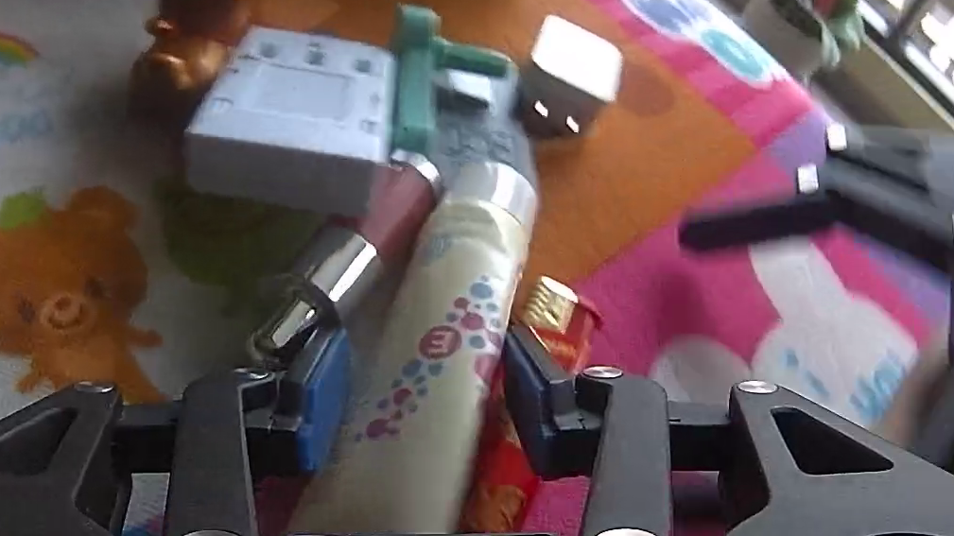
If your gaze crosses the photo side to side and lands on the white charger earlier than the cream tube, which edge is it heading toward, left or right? Right
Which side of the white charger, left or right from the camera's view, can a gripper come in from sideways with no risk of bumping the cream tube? Left
